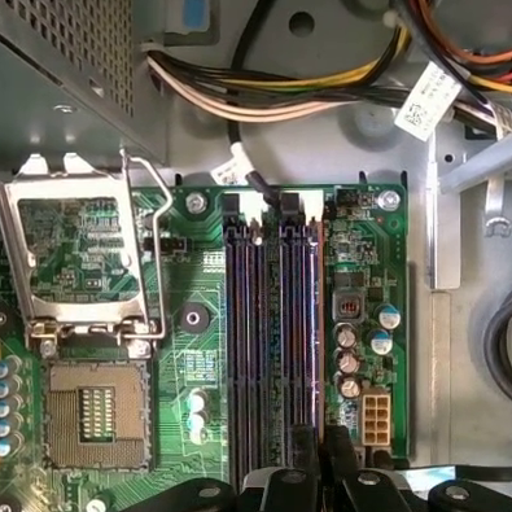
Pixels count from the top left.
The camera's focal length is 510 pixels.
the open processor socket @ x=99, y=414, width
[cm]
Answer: Around 4.0 centimetres.
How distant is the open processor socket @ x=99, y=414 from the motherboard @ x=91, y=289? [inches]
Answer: Around 1.9 inches.
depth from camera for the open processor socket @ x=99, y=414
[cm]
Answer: Around 19.6 centimetres.
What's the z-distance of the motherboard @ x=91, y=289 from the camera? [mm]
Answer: Around 195 millimetres.
